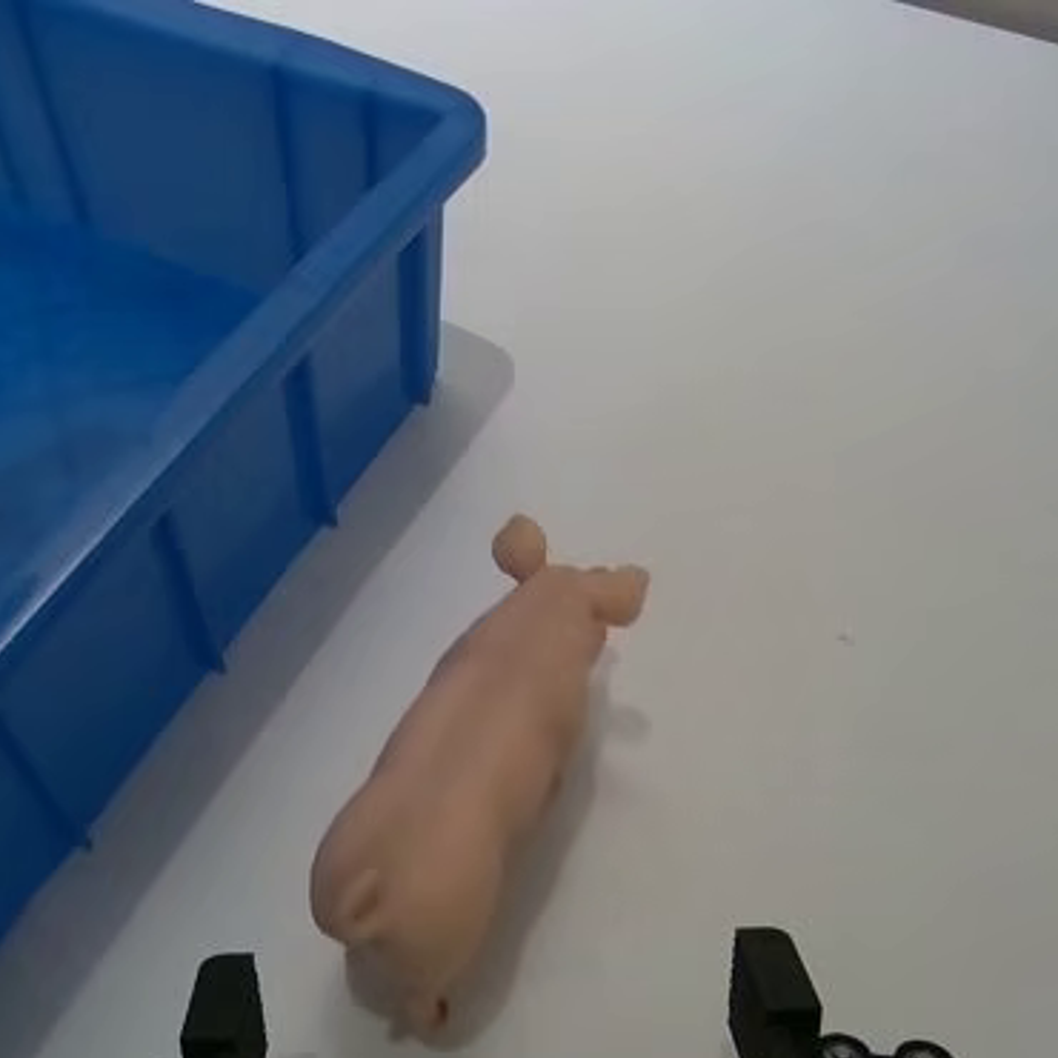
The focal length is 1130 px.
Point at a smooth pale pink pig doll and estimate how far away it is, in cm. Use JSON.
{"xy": [473, 759], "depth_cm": 18.5}
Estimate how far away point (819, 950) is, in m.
0.216
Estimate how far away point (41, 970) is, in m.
0.211
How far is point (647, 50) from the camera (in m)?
0.386
